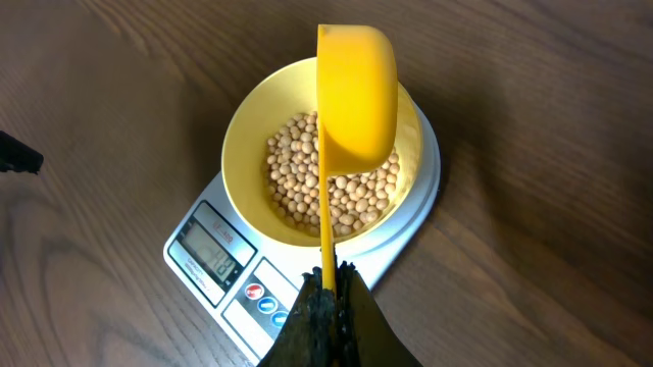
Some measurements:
What's the z-distance of the point at x=81, y=37 from the camera? I need it in cm. Roughly is fine. Just the number.

41

Which object has the greater depth, the point at x=600, y=115 or the point at x=61, y=232?

point at x=61, y=232

I'd like the distance from the camera to the point at x=362, y=132. I need it in cm. Roughly is fine. Just the number.

13

depth from camera for the point at x=118, y=86
I need it in cm. Roughly is fine. Just the number.

37

